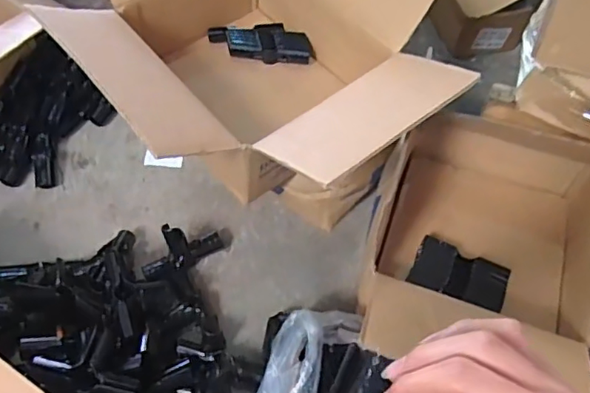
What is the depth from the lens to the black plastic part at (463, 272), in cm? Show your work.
Edges: (415, 257), (507, 291)
Real span across the line of sight: about 13.9 cm
Span in pixels = sqrt((507 - 415)^2 + (291 - 257)^2) = 98 px
Focal length: about 570 px
Depth = focal length * real span / span in pixels = 570 * 13.9 / 98 = 80.8 cm
